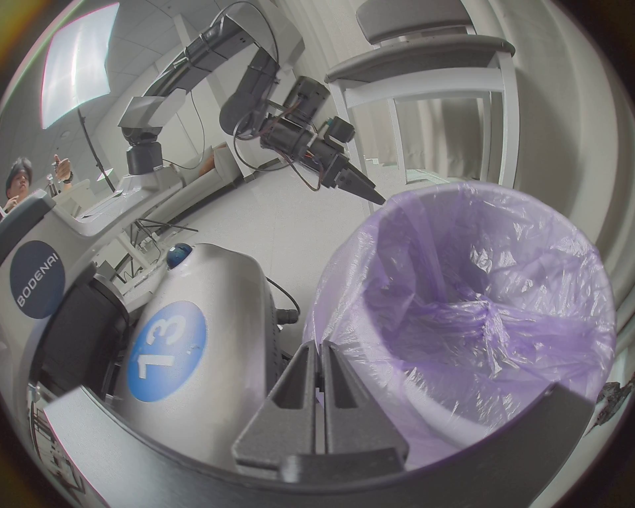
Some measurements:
Estimate how far pixel 405,231 lies from pixel 316,166 in the physical scene.
~15.6 centimetres
What depth does the camera see pixel 320,97 at?
~18.9 centimetres
Find the real distance, not the image one, between pixel 321,243 and pixel 320,97.
~41.3 centimetres
Pixel 316,166 is how far from the camera?
~23.5 centimetres
Looking at this photo, what's the depth of pixel 361,269?
~12.0 centimetres
In terms of distance from the camera, does pixel 321,243 exceed pixel 186,295?
yes
How far is pixel 393,201 away from pixel 361,269?
~9.1 centimetres
Less than 8 centimetres between the lens and pixel 405,231?
no
